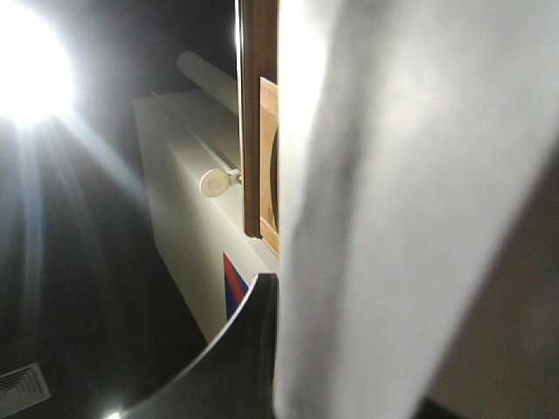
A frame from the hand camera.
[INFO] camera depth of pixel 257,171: 1.21 m
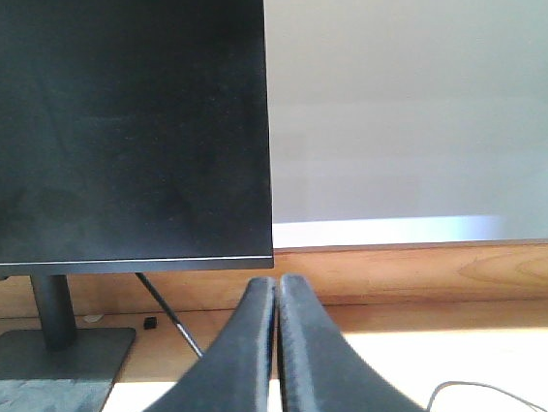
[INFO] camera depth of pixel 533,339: 0.58 m
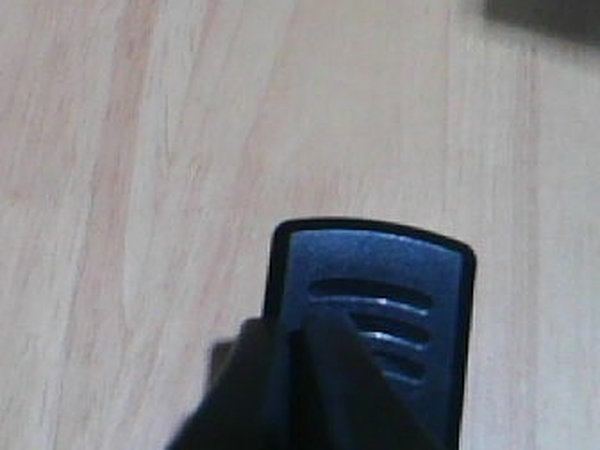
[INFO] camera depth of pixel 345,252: 0.12 m
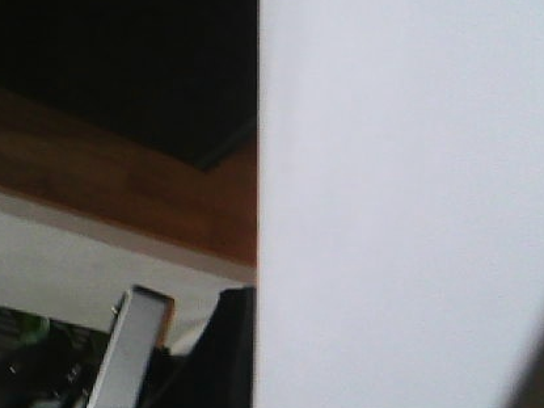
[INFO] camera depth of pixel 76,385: 0.39 m
